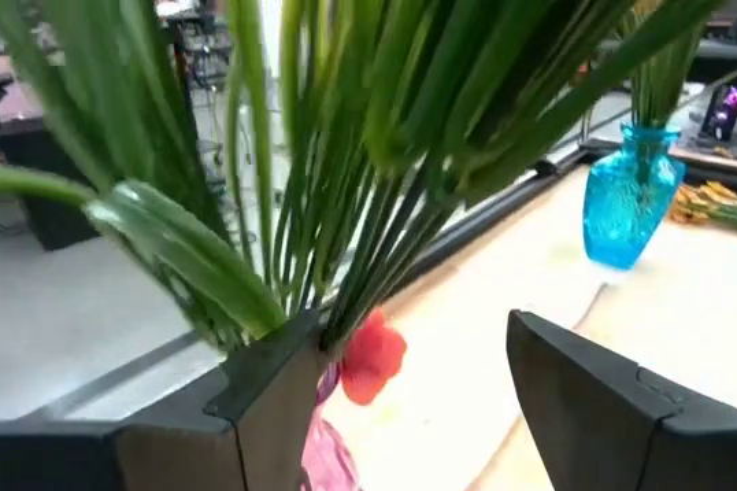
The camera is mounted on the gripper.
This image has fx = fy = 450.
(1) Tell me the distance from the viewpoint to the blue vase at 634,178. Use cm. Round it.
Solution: 38
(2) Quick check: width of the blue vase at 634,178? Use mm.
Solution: 73
